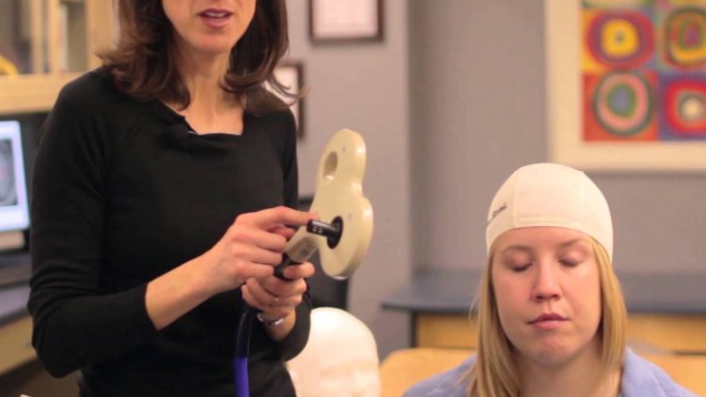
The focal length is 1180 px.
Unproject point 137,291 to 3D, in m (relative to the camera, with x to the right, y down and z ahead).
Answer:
(-0.22, 0.09, 1.22)

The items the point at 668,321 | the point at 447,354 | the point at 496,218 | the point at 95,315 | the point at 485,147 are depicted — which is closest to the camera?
the point at 95,315

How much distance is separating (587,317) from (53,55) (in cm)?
299

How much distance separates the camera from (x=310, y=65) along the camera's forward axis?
432 cm

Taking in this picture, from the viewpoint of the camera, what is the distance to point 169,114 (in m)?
1.31

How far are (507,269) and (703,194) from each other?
123 inches

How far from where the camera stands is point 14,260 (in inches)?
151

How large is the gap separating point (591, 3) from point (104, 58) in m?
3.24

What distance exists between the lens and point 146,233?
1.28 m

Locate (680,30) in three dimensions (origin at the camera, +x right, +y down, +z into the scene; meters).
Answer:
(1.20, -0.62, 4.31)

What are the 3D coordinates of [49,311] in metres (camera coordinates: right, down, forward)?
(-0.32, 0.12, 1.24)

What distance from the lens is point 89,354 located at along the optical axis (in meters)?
1.23

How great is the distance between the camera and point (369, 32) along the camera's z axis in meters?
4.27

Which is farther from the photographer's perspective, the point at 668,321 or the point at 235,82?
the point at 668,321

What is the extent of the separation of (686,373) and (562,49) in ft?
6.44

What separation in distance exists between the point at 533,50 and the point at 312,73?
0.83 m

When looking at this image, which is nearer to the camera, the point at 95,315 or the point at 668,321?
the point at 95,315

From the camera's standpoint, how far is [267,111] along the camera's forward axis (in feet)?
4.66

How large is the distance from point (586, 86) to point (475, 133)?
0.45 m

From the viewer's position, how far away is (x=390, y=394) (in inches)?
97.8

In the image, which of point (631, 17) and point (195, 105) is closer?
point (195, 105)

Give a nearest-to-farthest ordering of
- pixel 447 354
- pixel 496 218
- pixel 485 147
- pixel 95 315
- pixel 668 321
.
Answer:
pixel 95 315
pixel 496 218
pixel 447 354
pixel 668 321
pixel 485 147

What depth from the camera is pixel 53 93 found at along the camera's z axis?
3999 millimetres
